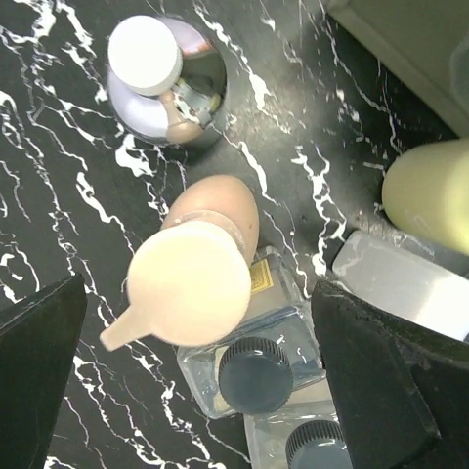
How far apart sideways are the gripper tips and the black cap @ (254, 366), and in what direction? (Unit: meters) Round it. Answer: My estimate is 0.03 m to the right.
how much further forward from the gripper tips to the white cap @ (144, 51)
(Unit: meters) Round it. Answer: 0.09 m from the fingertips.
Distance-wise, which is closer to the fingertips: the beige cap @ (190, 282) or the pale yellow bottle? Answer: That would be the beige cap.
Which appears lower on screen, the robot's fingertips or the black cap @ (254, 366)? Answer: In the camera image, the black cap @ (254, 366) appears lower than the robot's fingertips.
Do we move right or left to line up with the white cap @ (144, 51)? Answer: It's left for the white cap @ (144, 51).
